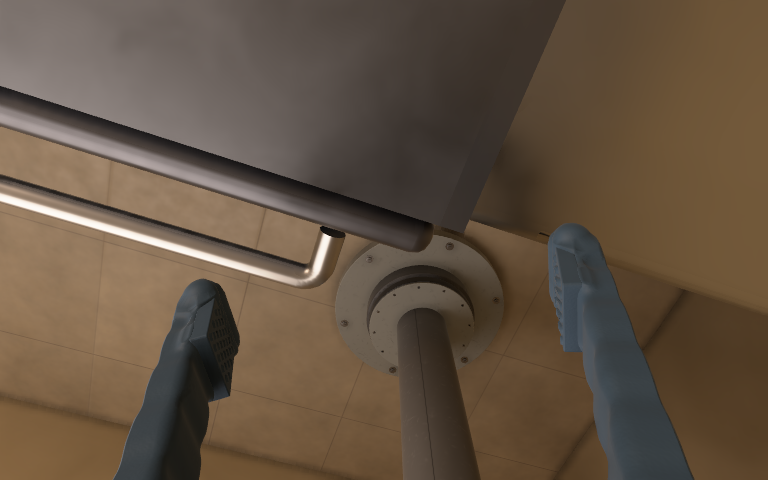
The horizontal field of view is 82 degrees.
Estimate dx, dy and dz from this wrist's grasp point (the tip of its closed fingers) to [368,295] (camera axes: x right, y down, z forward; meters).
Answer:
(-0.050, 0.156, 1.212)

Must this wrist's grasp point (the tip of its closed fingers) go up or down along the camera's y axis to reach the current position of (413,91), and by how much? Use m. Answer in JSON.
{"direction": "up", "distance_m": 0.080}

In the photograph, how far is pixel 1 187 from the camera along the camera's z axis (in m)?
0.24

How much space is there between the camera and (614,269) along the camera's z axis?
140.2 centimetres

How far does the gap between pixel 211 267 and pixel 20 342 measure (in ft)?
2.49

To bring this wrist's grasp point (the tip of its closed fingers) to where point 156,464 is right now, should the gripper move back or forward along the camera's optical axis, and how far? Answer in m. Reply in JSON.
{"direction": "back", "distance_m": 0.079}

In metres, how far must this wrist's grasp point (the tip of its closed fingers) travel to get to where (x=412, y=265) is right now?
1.18

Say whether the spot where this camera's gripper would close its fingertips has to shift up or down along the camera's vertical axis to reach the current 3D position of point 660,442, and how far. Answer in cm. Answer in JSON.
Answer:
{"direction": "down", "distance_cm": 1.8}

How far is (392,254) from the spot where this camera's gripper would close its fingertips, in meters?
1.16

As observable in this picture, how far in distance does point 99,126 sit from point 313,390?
1.52 metres

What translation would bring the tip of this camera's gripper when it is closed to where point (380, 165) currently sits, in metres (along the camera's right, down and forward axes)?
(-0.003, -0.051, 0.019)

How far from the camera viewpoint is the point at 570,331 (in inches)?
5.40

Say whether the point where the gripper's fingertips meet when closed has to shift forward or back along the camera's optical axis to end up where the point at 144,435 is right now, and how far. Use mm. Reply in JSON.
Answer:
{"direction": "back", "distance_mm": 72}

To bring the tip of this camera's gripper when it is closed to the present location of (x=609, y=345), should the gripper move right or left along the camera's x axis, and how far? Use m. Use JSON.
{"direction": "right", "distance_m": 0.053}

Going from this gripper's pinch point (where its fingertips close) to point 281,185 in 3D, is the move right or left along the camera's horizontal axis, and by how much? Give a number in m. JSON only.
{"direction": "left", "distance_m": 0.050}

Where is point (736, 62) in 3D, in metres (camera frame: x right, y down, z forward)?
(0.350, -0.176, 0.438)

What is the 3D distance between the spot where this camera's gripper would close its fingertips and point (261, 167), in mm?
77

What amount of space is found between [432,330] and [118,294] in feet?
3.38

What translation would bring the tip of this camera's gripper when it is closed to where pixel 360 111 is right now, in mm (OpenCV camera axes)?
(-11, -73, 10)

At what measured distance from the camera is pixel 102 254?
1384mm
